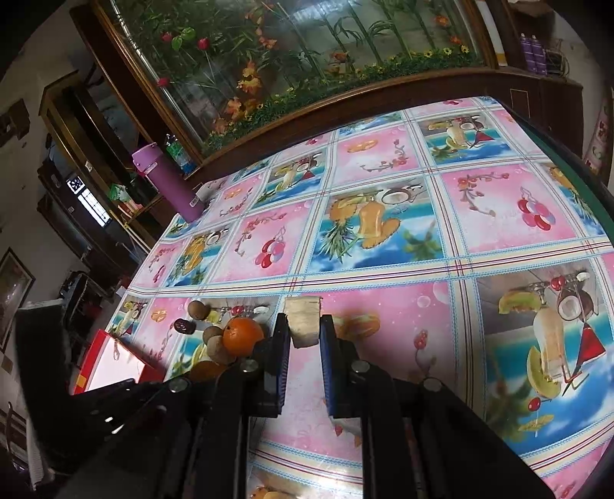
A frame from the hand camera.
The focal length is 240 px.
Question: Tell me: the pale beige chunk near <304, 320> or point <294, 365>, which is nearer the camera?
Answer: pale beige chunk near <304, 320>

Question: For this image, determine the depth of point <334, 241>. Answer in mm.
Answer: 234

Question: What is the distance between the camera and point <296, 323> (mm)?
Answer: 115

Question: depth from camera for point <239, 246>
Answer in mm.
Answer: 317

